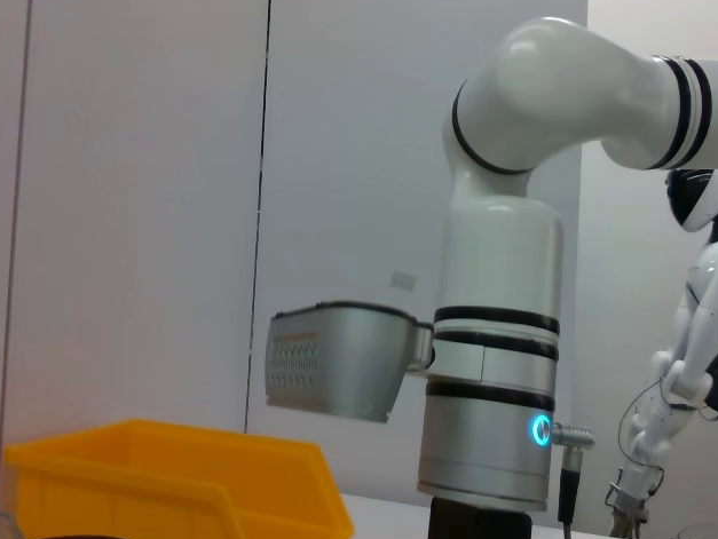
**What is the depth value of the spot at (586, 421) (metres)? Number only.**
2.316

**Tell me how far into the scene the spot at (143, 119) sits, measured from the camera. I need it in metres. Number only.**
0.669

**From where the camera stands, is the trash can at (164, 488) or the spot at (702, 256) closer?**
trash can at (164, 488)

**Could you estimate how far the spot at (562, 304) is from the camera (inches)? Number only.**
32.0

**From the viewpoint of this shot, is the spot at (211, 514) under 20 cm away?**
No

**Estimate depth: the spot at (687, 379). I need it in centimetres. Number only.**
179.5

